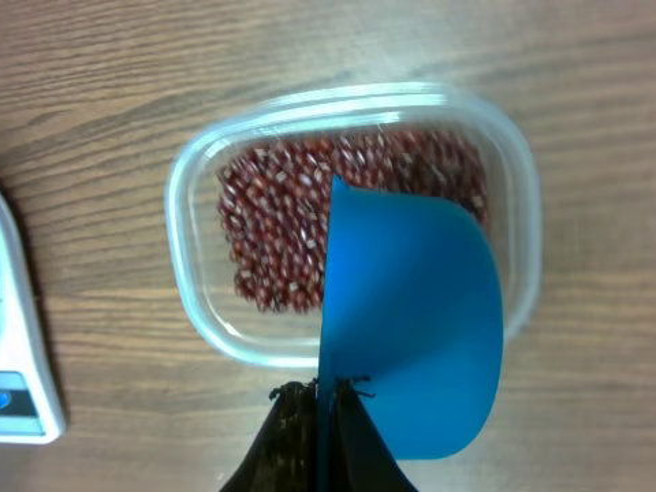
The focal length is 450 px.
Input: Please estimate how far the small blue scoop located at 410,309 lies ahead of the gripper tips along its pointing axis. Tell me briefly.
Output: Roughly 1.4 centimetres ahead of the tips.
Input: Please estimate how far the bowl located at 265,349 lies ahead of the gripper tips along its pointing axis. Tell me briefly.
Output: Roughly 9.9 centimetres ahead of the tips.
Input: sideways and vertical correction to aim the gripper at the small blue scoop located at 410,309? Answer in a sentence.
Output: That's 1.9 centimetres to the right and 1.5 centimetres up.
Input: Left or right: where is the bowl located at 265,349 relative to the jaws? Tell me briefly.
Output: Left for the bowl located at 265,349.
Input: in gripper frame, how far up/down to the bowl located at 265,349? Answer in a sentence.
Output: The TCP, moving up or down in the gripper frame to center on the bowl located at 265,349, needs to go 6.2 centimetres down.
